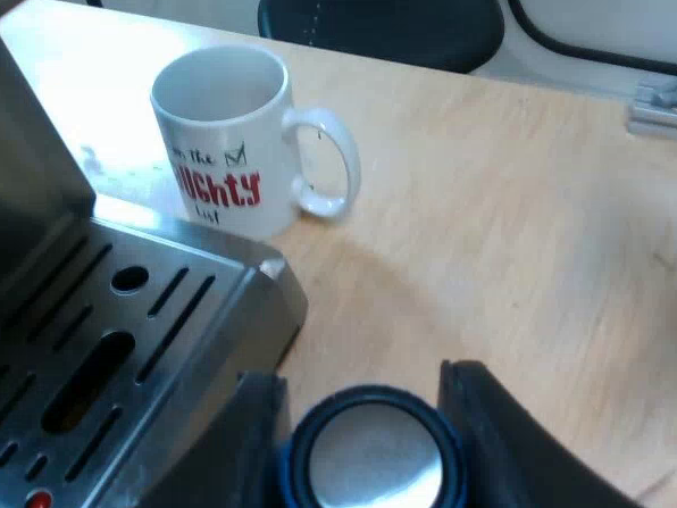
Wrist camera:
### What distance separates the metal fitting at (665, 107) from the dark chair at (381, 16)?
~53.4 centimeters

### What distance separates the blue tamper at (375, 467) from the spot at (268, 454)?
~1.8 centimeters

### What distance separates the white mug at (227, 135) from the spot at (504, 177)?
~19.7 centimeters

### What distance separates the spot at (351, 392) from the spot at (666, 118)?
~45.9 centimeters

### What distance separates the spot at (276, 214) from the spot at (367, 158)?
~9.6 centimeters

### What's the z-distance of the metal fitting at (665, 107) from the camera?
The metal fitting at (665, 107) sits about 48.7 centimeters away.

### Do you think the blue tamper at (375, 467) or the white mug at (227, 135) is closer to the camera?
The blue tamper is nearer.

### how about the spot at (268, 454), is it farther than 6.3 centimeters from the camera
yes

